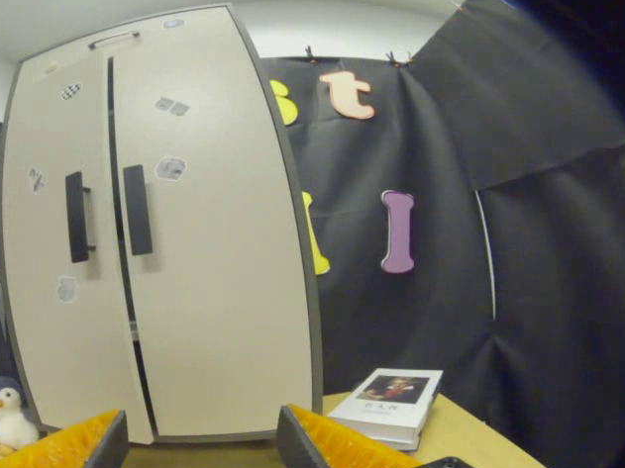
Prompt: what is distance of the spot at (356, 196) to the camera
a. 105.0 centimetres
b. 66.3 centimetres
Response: a

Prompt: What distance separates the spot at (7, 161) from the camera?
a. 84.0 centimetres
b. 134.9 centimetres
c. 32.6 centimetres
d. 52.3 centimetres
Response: c

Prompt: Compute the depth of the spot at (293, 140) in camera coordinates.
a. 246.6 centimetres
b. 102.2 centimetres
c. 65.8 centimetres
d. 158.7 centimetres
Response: b

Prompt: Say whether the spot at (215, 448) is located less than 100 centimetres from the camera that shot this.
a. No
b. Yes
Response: b

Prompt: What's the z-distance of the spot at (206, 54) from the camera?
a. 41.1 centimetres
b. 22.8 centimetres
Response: a

